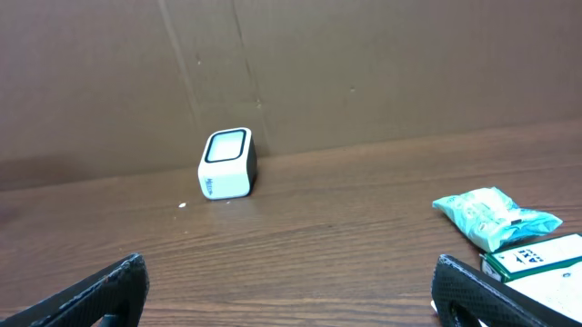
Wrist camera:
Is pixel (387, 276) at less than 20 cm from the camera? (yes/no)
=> No.
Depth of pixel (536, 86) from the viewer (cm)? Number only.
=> 52.2
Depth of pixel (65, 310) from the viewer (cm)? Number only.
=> 6.1
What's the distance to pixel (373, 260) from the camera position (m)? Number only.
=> 0.332
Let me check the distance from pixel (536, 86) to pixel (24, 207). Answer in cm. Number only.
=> 109.6
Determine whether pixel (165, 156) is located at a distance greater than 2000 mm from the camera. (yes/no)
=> No.
